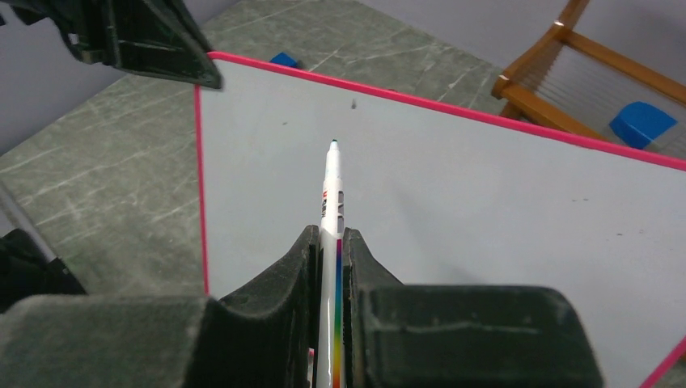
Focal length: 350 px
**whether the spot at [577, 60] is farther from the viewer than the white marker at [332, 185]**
yes

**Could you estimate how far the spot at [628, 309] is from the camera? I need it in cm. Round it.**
Approximately 25 cm.

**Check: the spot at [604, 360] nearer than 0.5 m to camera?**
yes

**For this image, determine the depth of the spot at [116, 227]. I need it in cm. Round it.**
It's 51 cm away.

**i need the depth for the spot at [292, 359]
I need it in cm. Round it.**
It's roughly 8 cm from the lens.

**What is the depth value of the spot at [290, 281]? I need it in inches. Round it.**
Maybe 4 in.

